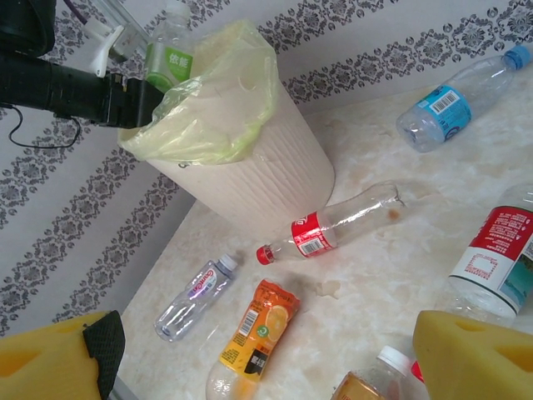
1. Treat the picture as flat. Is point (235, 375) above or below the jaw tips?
below
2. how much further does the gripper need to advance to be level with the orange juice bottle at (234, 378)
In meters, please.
0.206 m
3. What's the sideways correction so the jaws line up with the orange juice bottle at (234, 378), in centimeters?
left 4.1 cm
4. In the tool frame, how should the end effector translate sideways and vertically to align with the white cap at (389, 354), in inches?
right 4.8 in, down 8.0 in
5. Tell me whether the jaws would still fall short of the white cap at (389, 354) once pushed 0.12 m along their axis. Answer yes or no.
yes
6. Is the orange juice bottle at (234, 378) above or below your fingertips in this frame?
below
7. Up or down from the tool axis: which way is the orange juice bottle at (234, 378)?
down
